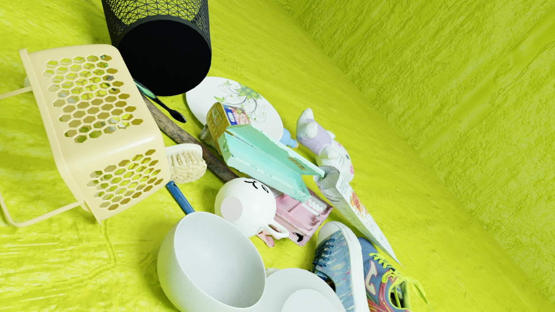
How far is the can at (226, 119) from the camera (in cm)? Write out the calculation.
Edges: (244, 110), (214, 143)
Physical size across the line of sight ≈ 8.1 cm
Size in pixels = √((244 - 214)² + (143 - 110)²) = 45 px
Focal length ≈ 400 px
Depth = focal length · physical size / size in pixels = 400 · 8.1 / 45 = 72.0 cm
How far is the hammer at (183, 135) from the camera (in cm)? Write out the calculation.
Edges: (142, 97), (237, 178)
Physical size across the line of sight ≈ 21.7 cm
Size in pixels = √((237 - 142)² + (178 - 97)²) = 125 px
Depth = focal length · physical size / size in pixels = 400 · 21.7 / 125 = 69.4 cm
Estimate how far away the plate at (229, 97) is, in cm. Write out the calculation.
Edges: (185, 97), (280, 117)
Physical size across the line of sight ≈ 21.5 cm
Size in pixels = √((280 - 185)² + (117 - 97)²) = 97 px
Depth = focal length · physical size / size in pixels = 400 · 21.5 / 97 = 88.7 cm
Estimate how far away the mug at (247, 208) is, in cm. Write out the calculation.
Edges: (220, 188), (288, 236)
Physical size across the line of sight ≈ 12.4 cm
Size in pixels = √((288 - 220)² + (236 - 188)²) = 83 px
Depth = focal length · physical size / size in pixels = 400 · 12.4 / 83 = 59.8 cm
